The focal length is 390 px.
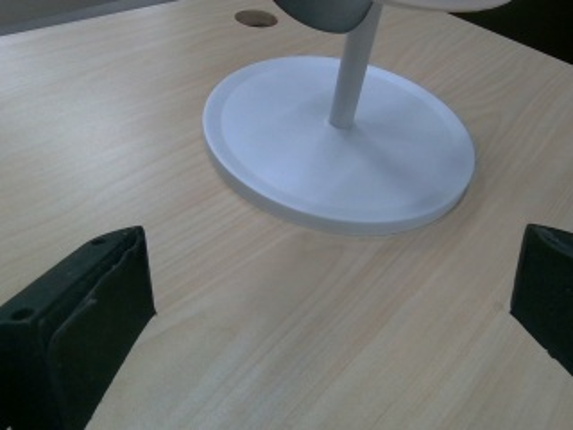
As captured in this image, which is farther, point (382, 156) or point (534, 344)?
point (382, 156)

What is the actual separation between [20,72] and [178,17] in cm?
17.0

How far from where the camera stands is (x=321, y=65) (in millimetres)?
351

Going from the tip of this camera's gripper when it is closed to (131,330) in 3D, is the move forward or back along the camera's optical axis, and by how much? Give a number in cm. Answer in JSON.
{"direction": "back", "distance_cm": 3.2}

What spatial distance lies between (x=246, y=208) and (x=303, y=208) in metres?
0.04

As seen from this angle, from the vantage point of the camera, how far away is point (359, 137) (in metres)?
0.29

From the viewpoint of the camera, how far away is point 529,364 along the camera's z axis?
0.19m

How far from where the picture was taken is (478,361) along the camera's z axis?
19.0 centimetres

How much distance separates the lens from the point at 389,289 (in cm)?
21.3

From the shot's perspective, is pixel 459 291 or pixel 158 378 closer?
pixel 158 378

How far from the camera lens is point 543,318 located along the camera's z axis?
7.8cm

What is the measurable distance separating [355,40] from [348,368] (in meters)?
0.19

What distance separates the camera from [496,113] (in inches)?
13.87

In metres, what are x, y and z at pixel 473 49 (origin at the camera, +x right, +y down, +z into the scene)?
(0.218, -0.193, 0.444)

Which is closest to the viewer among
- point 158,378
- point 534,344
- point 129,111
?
point 158,378

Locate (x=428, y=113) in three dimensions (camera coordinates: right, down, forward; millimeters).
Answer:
(118, -84, 318)

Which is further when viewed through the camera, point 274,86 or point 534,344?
point 274,86

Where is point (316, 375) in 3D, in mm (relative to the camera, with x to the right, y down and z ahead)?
(14, 73, 177)

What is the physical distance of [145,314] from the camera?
8.6 cm

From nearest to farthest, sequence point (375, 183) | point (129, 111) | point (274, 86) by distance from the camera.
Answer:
1. point (375, 183)
2. point (129, 111)
3. point (274, 86)

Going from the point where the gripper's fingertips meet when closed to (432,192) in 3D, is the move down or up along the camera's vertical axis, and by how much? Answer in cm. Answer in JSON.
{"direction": "up", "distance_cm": 2.1}

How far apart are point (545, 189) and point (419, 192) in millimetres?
113

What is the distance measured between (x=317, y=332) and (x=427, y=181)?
5.24 inches

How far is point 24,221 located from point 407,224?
0.22 m

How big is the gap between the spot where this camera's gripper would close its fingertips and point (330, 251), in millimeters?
115

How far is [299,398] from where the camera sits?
0.17m

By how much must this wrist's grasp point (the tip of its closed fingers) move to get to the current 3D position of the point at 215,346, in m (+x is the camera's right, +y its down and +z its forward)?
(-0.045, 0.055, 0.068)
